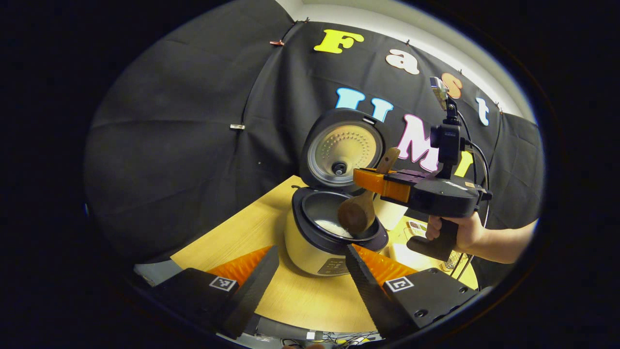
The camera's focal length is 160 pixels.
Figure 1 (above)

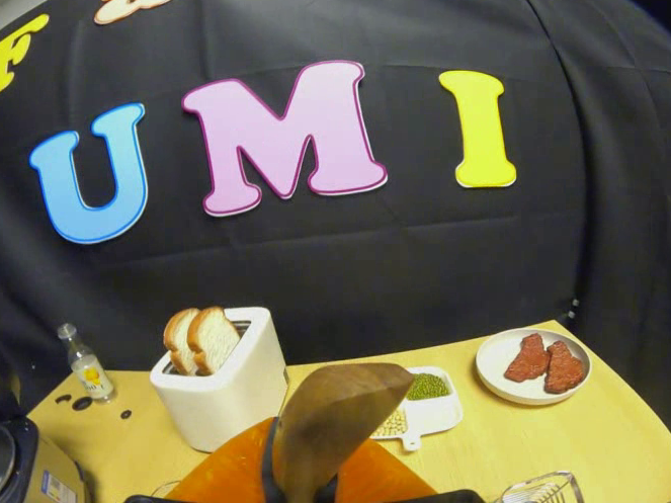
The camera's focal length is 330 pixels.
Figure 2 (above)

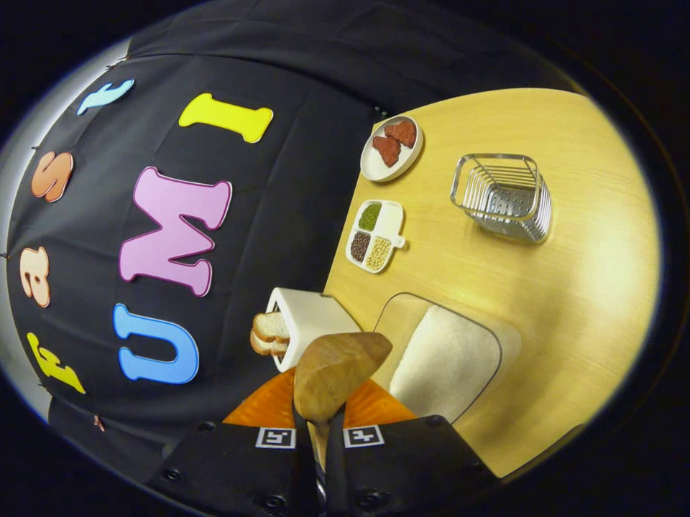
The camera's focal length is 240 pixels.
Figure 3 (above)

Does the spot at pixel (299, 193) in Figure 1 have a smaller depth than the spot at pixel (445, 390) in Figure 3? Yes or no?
no
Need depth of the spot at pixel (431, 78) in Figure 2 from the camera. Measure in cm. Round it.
about 57 cm
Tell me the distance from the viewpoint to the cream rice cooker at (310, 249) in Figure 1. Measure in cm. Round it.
about 26 cm
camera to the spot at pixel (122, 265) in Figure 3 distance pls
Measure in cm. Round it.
about 42 cm
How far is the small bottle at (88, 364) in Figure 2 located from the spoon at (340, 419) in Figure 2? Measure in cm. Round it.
about 62 cm
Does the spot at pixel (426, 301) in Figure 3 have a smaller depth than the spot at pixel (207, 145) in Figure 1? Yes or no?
yes
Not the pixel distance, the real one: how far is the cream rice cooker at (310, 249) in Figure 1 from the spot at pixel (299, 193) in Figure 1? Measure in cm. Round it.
about 18 cm
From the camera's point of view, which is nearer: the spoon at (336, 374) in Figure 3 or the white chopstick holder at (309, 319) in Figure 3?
the spoon
